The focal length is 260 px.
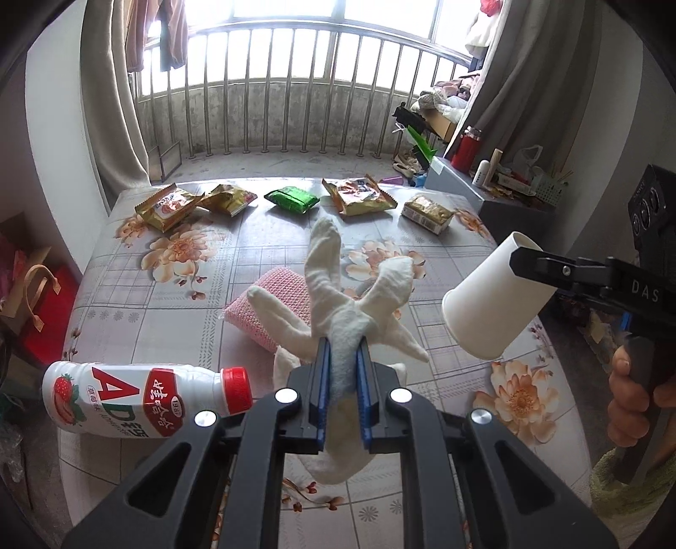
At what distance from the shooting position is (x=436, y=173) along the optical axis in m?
0.938

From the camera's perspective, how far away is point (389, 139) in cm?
178.5

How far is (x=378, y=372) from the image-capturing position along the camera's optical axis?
9.2cm

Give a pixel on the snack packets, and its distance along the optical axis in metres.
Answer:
[359,197], 0.398 metres

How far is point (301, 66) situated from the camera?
4.200 ft

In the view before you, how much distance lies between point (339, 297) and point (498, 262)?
4.44 inches

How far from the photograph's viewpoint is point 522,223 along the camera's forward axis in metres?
0.838

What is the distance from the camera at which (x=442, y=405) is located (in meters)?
0.212

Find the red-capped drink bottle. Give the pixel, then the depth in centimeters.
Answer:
(140, 399), 12.5 centimeters

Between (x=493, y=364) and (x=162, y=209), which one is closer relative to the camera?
(x=493, y=364)

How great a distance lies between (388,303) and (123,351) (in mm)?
263

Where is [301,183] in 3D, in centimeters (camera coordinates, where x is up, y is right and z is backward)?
(18.3, -6.6, -44.5)

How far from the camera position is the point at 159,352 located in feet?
0.675

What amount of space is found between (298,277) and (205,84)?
1895 millimetres

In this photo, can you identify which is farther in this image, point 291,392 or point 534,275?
point 534,275

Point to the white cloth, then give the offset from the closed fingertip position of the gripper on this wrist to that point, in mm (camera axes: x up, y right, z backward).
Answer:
(351, 313), offset (20, 7, 0)

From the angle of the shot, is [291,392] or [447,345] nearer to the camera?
[291,392]

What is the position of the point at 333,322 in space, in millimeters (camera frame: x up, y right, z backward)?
(-18, -2, -124)

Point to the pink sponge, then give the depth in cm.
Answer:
(287, 290), 24.0 cm

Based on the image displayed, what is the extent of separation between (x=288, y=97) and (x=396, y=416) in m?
1.950

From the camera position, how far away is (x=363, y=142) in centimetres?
179.6
